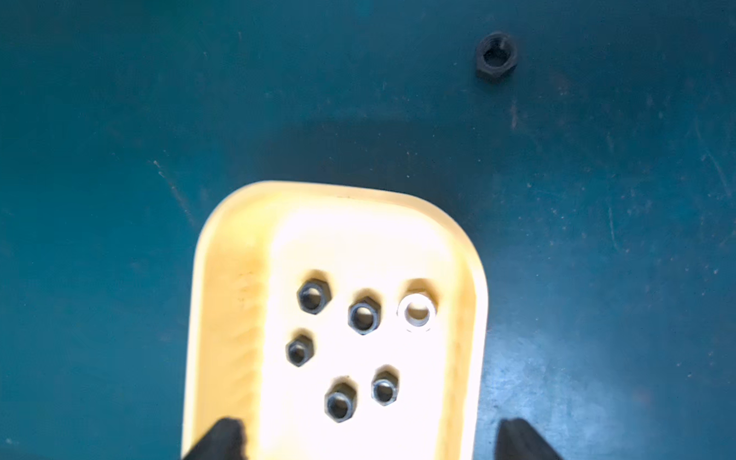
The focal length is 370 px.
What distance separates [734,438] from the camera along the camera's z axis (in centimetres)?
21.2

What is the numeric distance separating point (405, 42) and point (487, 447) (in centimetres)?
25.3

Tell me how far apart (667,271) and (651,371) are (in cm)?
5.6

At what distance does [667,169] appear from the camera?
0.707 feet

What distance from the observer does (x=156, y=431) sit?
0.981ft

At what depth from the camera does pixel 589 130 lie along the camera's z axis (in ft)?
0.733

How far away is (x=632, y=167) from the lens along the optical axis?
0.219 meters

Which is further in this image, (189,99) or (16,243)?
(16,243)

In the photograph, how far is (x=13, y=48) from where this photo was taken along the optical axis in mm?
320

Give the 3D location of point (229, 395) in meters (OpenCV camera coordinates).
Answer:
(-0.095, 0.106, 0.247)

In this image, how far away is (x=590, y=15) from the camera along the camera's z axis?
222mm

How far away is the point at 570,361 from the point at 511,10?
0.671ft

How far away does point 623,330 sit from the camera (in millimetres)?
222

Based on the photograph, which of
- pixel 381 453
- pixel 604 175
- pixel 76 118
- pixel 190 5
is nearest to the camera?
pixel 604 175

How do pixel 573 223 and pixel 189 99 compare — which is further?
pixel 189 99

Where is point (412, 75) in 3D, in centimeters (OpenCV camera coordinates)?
(2.9, -9.5, 24.5)

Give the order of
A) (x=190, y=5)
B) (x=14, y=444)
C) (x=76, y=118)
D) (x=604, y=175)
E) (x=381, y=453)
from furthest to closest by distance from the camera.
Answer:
(x=14, y=444) > (x=76, y=118) > (x=190, y=5) > (x=381, y=453) > (x=604, y=175)

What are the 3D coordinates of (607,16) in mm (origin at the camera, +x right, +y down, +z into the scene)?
(139, -116, 220)

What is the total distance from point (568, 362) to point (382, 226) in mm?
139

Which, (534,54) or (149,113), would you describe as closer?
(534,54)

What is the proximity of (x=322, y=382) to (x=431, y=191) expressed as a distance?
147 mm

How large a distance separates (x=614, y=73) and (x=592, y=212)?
7.6cm

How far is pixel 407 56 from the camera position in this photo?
0.803 ft
